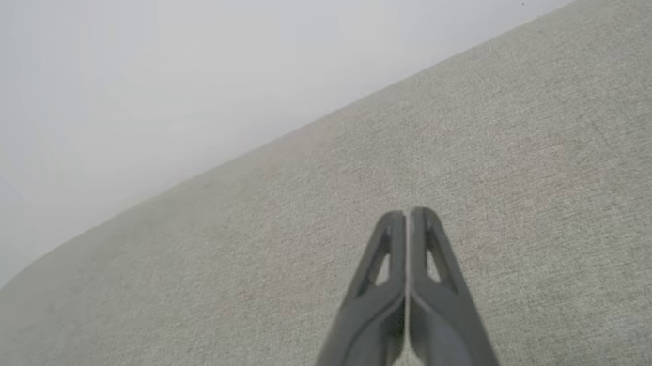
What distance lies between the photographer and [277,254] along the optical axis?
33.0 centimetres

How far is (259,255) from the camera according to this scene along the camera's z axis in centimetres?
34.1

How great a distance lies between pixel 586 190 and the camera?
0.215 metres

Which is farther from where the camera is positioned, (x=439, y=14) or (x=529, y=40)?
(x=439, y=14)

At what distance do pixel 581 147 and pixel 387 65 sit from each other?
369 millimetres

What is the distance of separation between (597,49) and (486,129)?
100mm

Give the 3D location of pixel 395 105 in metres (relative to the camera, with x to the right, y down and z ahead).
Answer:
(0.060, -0.066, 0.390)

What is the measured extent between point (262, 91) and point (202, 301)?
321 mm

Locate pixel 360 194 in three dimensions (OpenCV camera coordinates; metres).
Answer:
(0.025, 0.008, 0.320)

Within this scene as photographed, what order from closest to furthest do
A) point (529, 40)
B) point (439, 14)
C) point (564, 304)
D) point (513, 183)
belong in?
point (564, 304), point (513, 183), point (529, 40), point (439, 14)

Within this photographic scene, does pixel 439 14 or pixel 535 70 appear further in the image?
pixel 439 14

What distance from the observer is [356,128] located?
39.7 centimetres

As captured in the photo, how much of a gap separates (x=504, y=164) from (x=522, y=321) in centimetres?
9.7

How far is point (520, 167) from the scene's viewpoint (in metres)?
0.251

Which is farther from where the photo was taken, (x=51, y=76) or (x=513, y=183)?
(x=51, y=76)

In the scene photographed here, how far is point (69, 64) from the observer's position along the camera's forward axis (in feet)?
1.912

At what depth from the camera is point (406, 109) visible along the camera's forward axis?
37.3cm

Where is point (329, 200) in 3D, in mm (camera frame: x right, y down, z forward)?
(4, 12, 338)

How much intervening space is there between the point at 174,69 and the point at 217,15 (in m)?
0.090

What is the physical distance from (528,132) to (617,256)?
0.335ft

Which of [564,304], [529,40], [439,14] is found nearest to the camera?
[564,304]

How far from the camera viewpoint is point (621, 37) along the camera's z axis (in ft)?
0.931

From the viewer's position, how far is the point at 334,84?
1.939ft
